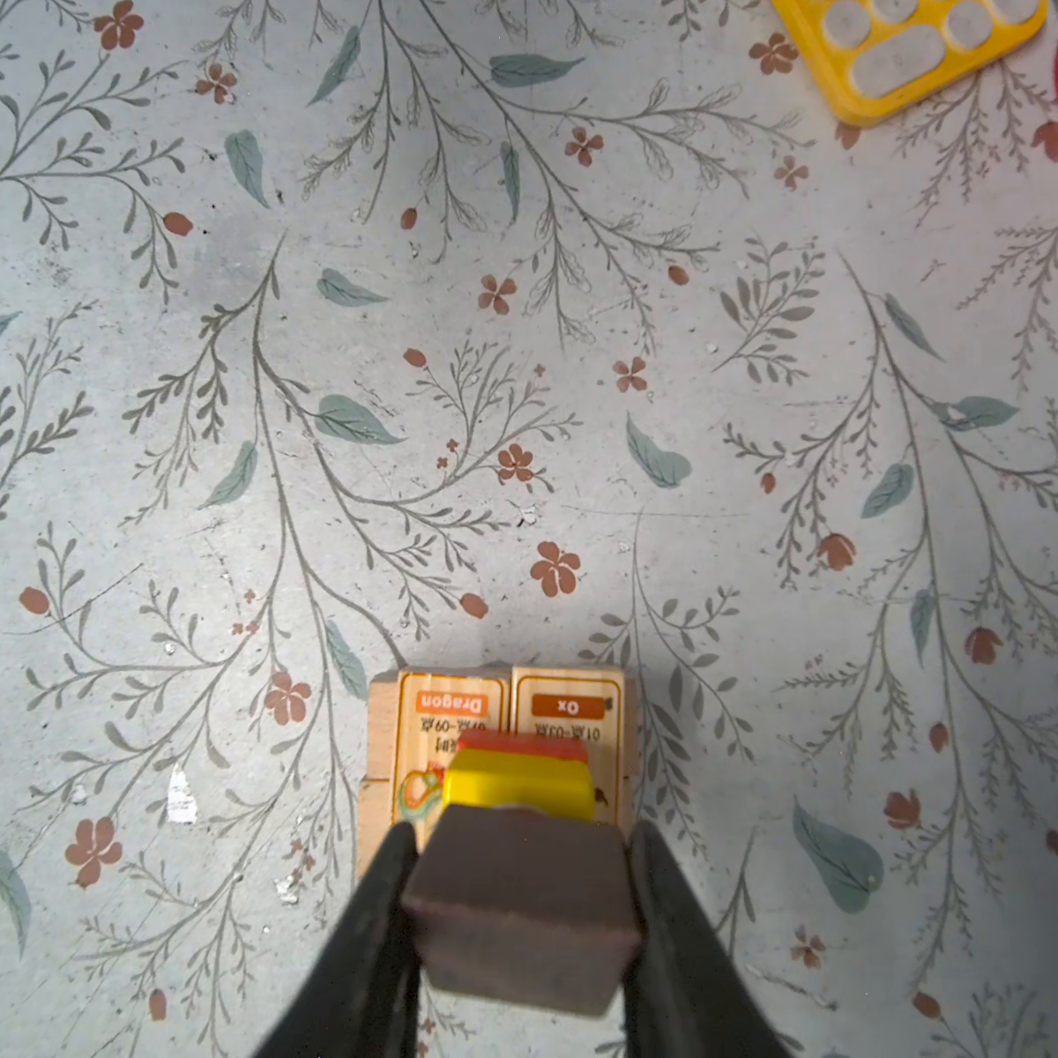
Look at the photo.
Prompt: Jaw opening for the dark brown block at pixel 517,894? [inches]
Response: around 1.2 inches

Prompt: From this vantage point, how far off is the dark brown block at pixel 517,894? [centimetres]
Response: around 7.7 centimetres

